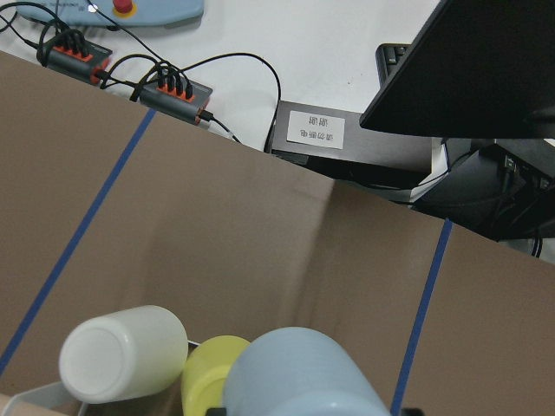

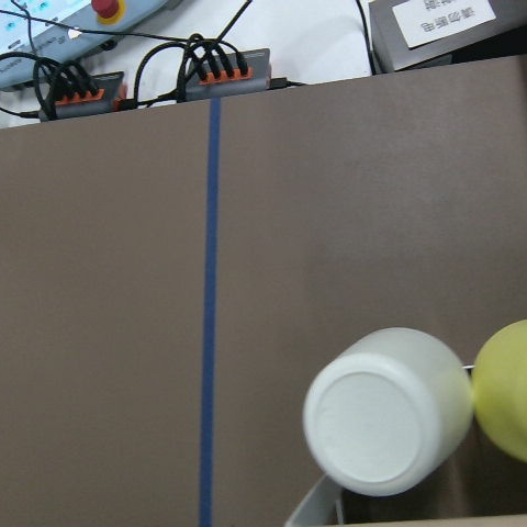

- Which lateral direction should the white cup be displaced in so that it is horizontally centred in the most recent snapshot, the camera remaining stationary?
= left
